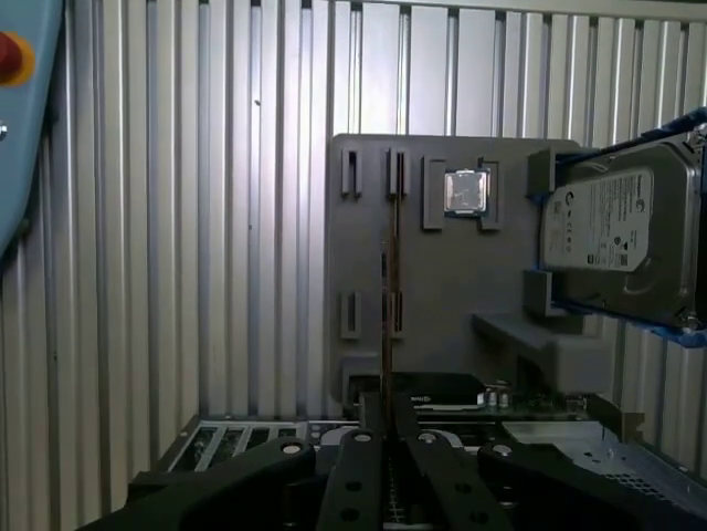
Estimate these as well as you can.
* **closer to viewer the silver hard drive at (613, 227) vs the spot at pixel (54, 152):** The silver hard drive at (613, 227)
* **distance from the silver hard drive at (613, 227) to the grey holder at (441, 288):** 5.2 inches
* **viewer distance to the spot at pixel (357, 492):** 3.3 inches
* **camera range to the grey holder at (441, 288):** 13.9 inches
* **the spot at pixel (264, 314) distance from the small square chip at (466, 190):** 7.4 inches
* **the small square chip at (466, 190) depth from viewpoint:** 13.4 inches
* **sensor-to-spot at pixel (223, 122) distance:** 13.5 inches
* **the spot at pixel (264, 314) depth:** 13.9 inches
